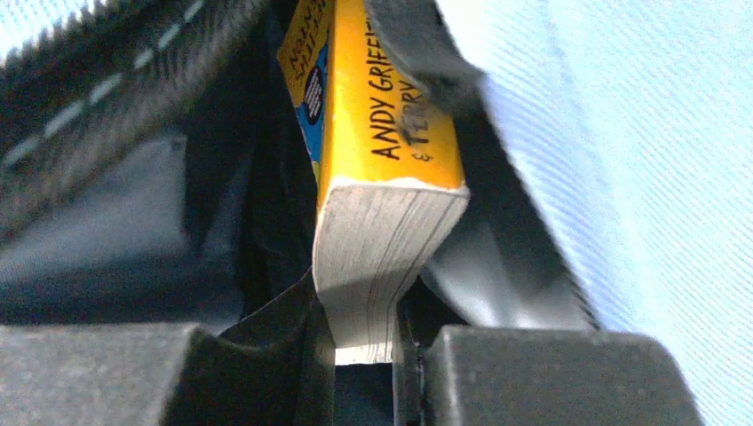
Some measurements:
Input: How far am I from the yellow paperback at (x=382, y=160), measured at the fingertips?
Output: 8 cm
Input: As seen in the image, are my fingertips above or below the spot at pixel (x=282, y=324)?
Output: above
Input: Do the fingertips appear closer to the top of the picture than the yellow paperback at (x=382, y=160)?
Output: no
